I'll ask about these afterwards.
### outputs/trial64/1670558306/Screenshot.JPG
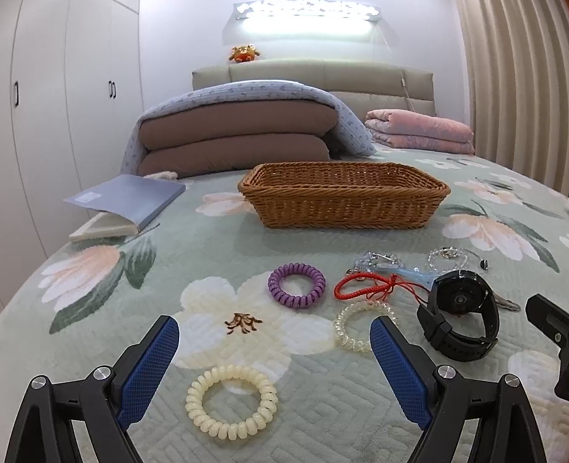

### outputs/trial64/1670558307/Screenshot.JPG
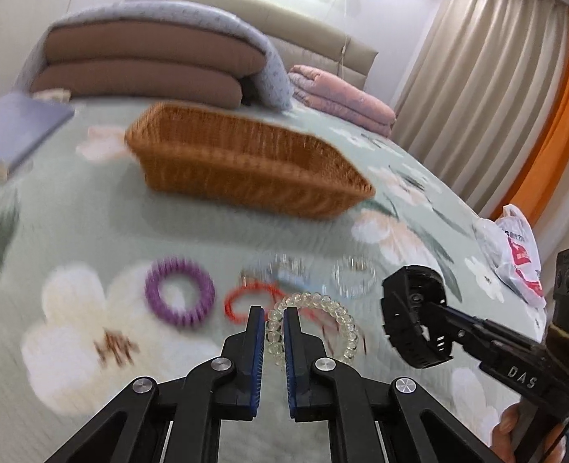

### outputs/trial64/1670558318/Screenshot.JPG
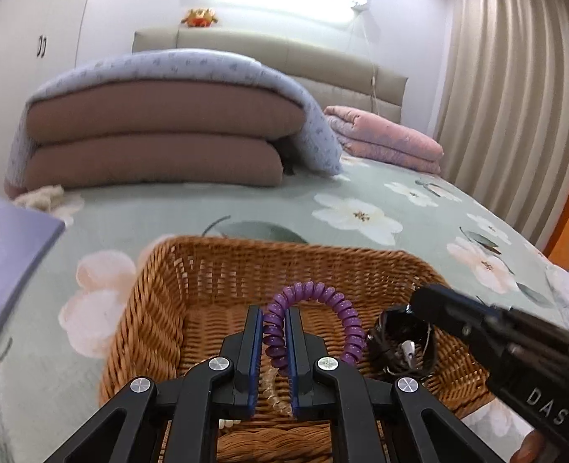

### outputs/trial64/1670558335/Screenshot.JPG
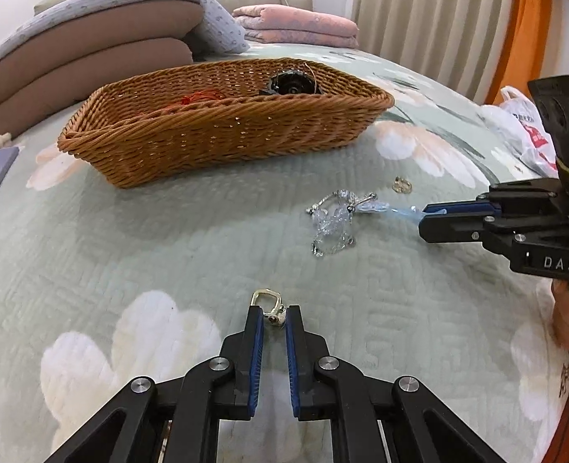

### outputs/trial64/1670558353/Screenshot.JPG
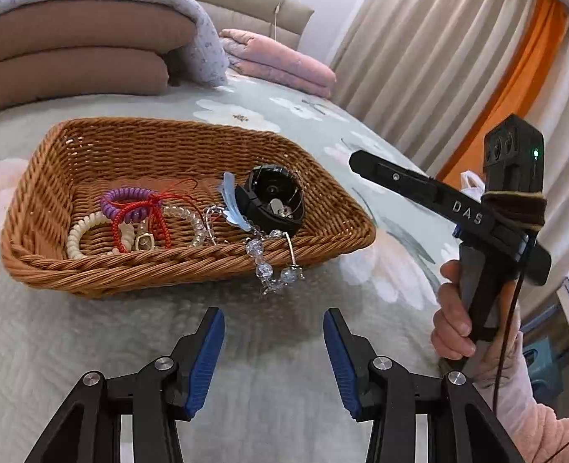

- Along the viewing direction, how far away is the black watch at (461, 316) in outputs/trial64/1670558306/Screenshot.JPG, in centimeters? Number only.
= 17.4
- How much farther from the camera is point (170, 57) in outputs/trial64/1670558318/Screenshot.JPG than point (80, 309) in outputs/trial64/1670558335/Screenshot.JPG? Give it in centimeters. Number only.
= 27.8
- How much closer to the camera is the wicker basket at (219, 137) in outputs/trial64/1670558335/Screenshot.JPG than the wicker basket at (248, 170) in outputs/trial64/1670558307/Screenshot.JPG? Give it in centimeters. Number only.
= 5.6
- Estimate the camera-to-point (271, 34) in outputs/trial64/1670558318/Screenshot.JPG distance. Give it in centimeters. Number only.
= 125.8
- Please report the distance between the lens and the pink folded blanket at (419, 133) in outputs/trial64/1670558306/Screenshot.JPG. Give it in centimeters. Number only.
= 123.2
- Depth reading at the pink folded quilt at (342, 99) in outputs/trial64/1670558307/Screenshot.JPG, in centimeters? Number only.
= 125.2
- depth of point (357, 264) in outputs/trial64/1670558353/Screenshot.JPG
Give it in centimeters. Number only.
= 29.2
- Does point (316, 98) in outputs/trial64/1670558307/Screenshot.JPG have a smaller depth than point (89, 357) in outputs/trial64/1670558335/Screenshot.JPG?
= nope
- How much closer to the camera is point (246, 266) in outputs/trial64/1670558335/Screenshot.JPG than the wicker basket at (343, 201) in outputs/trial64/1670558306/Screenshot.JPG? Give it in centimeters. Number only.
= 16.9
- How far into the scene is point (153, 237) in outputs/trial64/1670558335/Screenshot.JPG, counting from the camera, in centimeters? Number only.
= 14.9
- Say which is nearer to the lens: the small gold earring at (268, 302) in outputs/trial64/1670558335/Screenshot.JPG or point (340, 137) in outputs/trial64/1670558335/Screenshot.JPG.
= small gold earring at (268, 302) in outputs/trial64/1670558335/Screenshot.JPG
